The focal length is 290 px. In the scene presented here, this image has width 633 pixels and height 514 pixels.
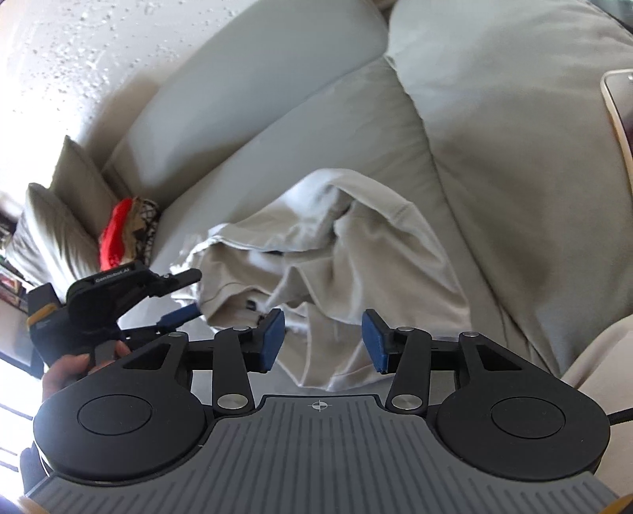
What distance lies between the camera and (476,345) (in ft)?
0.264

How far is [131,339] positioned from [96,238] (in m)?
0.835

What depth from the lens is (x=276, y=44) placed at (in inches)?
19.74

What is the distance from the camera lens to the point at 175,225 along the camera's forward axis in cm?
68.3

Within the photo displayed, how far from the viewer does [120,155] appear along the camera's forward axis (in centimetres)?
73.7

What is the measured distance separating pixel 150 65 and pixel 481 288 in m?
0.914

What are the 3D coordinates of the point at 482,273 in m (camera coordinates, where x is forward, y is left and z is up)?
(0.218, -0.132, -0.015)

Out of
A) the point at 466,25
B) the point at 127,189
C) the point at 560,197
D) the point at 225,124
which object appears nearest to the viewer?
the point at 560,197

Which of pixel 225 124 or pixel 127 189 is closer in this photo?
pixel 225 124

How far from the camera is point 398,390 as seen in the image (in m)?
0.063

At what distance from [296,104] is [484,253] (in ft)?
1.685

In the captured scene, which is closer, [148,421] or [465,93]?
[148,421]

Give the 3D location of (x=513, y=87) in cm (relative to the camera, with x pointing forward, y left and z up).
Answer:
(21.2, -19.0, 16.5)

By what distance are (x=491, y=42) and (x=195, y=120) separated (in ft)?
2.151

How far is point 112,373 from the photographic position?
0.195 feet

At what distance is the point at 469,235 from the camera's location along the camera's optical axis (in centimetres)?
23.9

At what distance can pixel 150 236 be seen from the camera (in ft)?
2.301

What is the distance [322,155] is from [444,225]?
246 millimetres

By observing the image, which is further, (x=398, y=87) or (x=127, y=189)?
(x=127, y=189)

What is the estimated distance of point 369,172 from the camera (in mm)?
356

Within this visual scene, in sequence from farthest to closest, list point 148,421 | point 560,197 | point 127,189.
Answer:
point 127,189 > point 560,197 > point 148,421

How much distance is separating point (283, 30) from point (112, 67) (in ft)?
1.799

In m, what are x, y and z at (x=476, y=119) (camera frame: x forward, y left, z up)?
(0.251, -0.160, 0.139)
